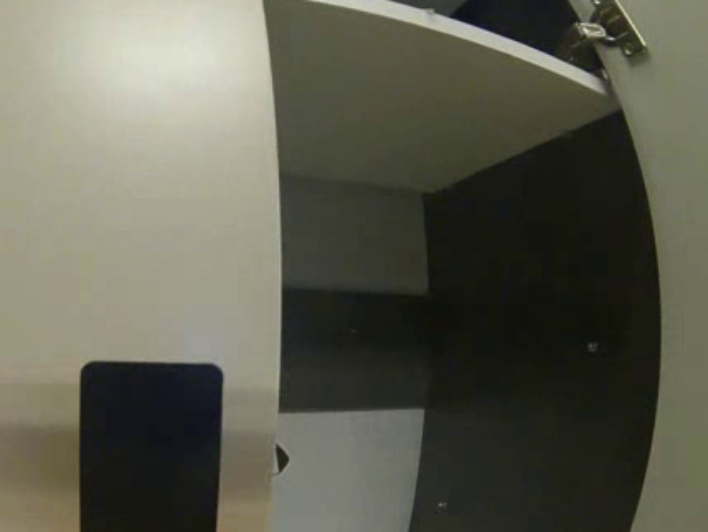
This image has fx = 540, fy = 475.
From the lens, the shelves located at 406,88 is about 0.246 m away.
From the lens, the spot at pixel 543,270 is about 0.304 m away.
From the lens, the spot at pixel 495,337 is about 0.340 m away.
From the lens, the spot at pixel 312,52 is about 0.207 m away.
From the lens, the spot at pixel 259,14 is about 0.158 m away.
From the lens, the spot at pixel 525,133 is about 0.297 m away.
